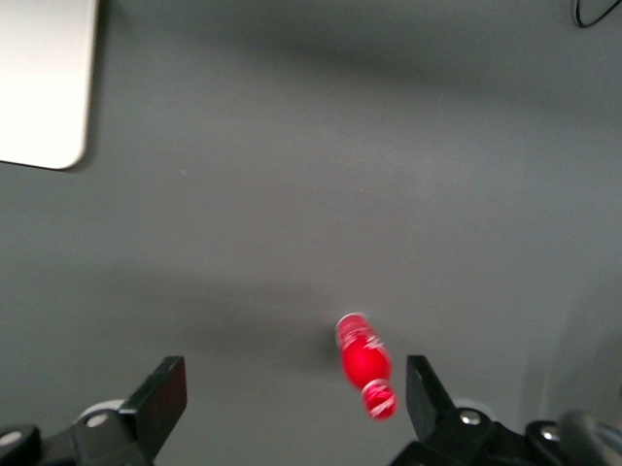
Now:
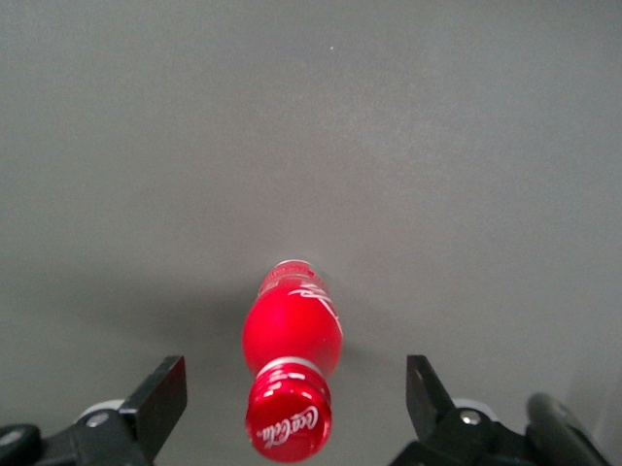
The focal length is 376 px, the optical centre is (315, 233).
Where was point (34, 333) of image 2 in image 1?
[216, 371]
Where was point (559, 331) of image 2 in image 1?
[513, 336]
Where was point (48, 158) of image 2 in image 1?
[214, 276]
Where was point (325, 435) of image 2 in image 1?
[396, 406]
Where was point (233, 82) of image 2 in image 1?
[310, 221]
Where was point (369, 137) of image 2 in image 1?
[390, 241]
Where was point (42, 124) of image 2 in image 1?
[209, 259]
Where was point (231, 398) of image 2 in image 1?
[327, 395]
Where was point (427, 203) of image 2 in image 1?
[427, 273]
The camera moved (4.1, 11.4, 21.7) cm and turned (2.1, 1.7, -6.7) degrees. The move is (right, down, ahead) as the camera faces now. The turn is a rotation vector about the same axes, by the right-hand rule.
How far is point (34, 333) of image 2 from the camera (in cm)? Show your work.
Same point in image 1: (216, 371)
Lens distortion: small
Corrected for the turn = (216, 371) rotated by (-2.1, -1.7, 6.7) degrees = (186, 375)
Shift in x = 186 − 34 = 152 px
Pixels from centre = 186 − 315 = -129 px
Depth = (focal length × move right − pixels from centre × move ahead) / shift = (376 × 4.1 − (-129) × 21.7) / 152 = (1541.6 − (-2799.3)) / 152 = 4340.9 / 152 = 28.6 cm
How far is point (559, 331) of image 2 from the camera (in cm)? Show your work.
Same point in image 1: (513, 336)
Lens distortion: small
Corrected for the turn = (513, 336) rotated by (-2.1, -1.7, 6.7) degrees = (487, 371)
Shift in x = 487 − 559 = -72 px
Pixels from centre = 487 − 315 = 172 px
Depth = (focal length × move right − pixels from centre × move ahead) / shift = (376 × 4.1 − 172 × 21.7) / (-72) = (1541.6 − 3732.4) / (-72) = -2190.8 / (-72) = 30.4 cm
